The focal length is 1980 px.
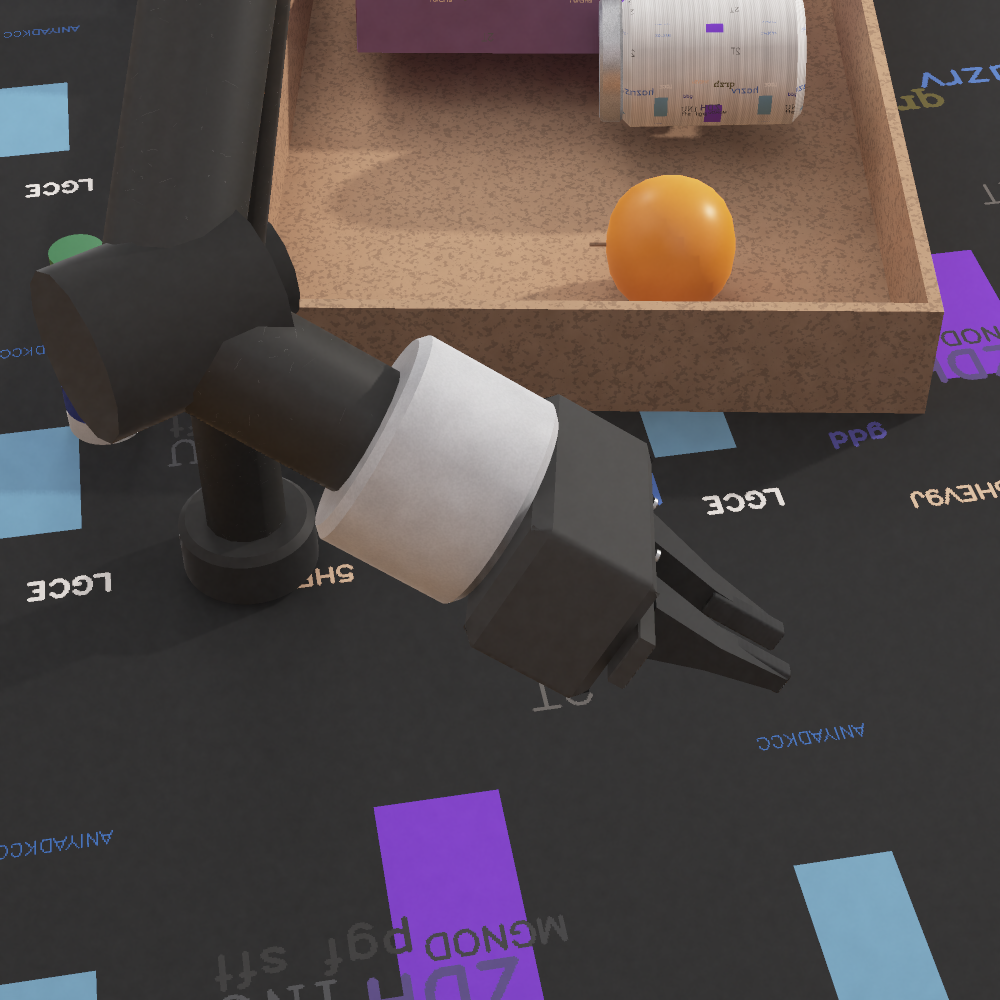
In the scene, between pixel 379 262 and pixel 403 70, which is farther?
pixel 403 70

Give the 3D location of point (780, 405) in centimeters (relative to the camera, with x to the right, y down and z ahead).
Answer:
(16.2, -5.5, 114.3)

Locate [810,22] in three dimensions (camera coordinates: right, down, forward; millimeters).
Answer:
(227, -349, 1450)

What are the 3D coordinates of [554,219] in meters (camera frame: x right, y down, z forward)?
(0.035, -0.181, 1.277)

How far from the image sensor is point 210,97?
58.5 centimetres

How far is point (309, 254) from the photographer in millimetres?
1252

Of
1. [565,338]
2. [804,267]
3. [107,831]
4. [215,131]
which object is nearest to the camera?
[215,131]

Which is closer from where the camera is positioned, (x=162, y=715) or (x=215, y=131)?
(x=215, y=131)

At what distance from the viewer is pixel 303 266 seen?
1.243 metres

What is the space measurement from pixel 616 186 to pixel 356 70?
228mm

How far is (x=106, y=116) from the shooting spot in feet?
4.498

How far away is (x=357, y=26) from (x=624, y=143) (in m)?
0.196

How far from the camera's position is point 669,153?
1.330 meters

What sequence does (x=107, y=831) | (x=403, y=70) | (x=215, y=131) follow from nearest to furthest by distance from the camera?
(x=215, y=131) < (x=107, y=831) < (x=403, y=70)

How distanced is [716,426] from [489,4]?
366mm

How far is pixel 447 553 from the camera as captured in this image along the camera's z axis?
23.13 inches

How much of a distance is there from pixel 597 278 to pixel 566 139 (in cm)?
15.4

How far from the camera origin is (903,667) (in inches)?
39.63

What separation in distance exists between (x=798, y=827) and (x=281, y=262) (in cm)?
36.0

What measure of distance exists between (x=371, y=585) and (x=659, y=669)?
0.527 ft

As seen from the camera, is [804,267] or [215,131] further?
[804,267]

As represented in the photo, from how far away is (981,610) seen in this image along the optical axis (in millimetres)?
1034

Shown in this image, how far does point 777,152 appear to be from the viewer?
133.0cm
